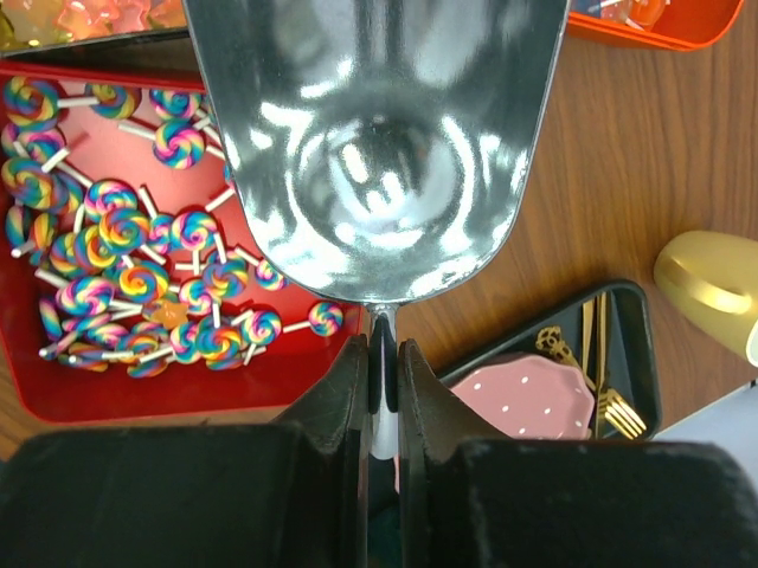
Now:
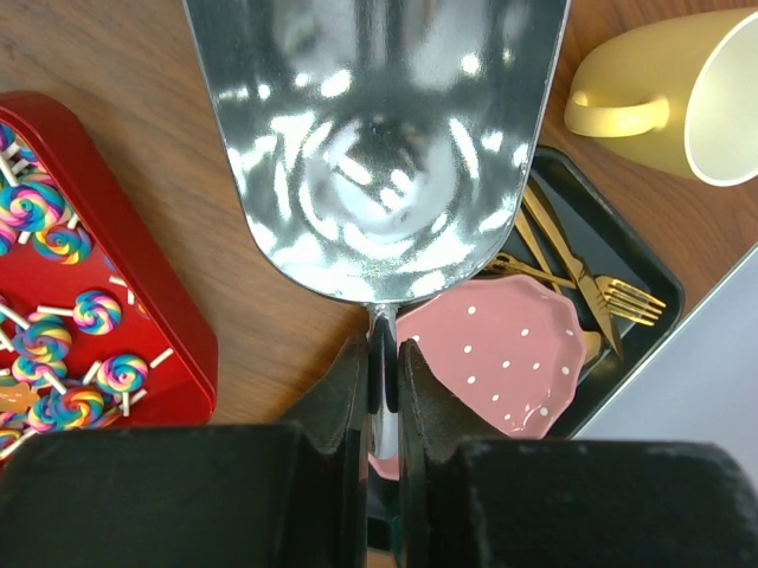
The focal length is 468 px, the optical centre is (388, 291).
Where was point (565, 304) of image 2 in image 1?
[589, 401]
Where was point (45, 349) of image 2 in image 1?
[226, 285]
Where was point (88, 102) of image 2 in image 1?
hidden
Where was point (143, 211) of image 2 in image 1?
hidden
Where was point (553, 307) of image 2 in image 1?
[576, 400]
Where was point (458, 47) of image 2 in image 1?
moved
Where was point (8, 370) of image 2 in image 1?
[178, 289]
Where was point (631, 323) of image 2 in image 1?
[614, 430]
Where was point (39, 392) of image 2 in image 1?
[188, 316]
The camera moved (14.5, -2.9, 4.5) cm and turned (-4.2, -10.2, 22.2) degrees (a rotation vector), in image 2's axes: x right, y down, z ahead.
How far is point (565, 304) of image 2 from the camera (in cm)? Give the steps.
Match in image 1: (589, 401)
Lens distortion: small
Without the rotation = (589, 401) rotated by (4.2, 10.2, -22.2) degrees = (717, 267)
Shift in x = 717 − 565 = 152 px
Pixels from centre = 717 − 388 = 329 px
Depth = (focal length × move right − pixels from centre × move ahead) ÷ shift = (468 × 14.5 − 329 × 4.5) ÷ 152 = (6786 − 1480.5) ÷ 152 = 5305.5 ÷ 152 = 34.9 cm
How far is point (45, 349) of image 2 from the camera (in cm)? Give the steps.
Match in image 1: (226, 285)
Lens distortion: small
Without the rotation = (226, 285) rotated by (4.2, 10.2, -22.2) degrees = (316, 296)
Shift in x = 316 − 45 = 271 px
Pixels from centre = 316 − 388 = -72 px
Depth = (focal length × move right − pixels from centre × move ahead) ÷ shift = (468 × 14.5 − (-72) × 4.5) ÷ 271 = (6786 − (-324)) ÷ 271 = 7110 ÷ 271 = 26.2 cm
